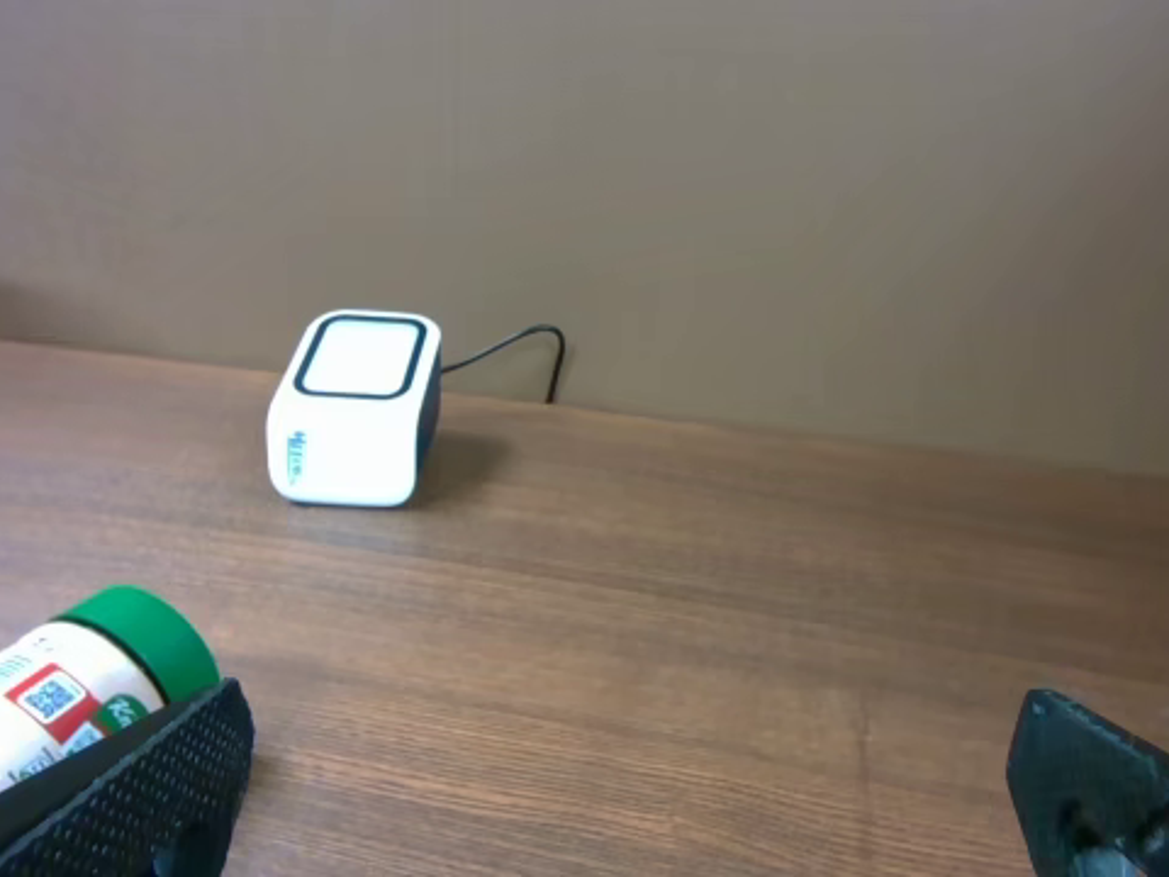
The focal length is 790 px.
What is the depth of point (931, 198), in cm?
54.2
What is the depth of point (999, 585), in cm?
45.9
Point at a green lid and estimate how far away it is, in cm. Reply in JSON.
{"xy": [127, 612], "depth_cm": 28.6}
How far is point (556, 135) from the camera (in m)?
0.556
